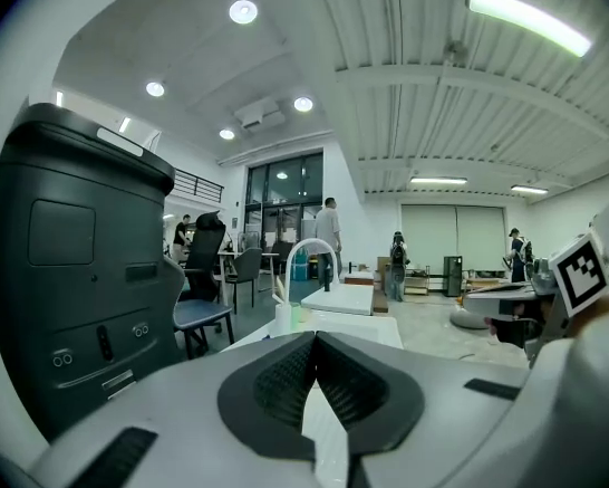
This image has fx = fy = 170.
A string stretched from the faucet at x=327, y=273 to the point at x=424, y=128 would measure 2.5 metres.
The depth of the faucet at x=327, y=273 is 1.3 metres.
From the viewpoint, the point at x=336, y=197 is farther than the point at x=424, y=188 by approximately 1.1 metres.
Depth comparison of the point at x=424, y=128 and the point at x=262, y=97: the farther is the point at x=262, y=97.
Measured in 3D, the distance from the point at x=424, y=188 to the point at x=262, y=97 is 5.1 metres.
In camera coordinates, the point at x=297, y=277 has a depth of 4.4 metres.
Along the camera's viewing axis, the point at x=247, y=178 is 6.4 metres out.
The distance between the lens and the point at x=268, y=191 is 6.1 metres.
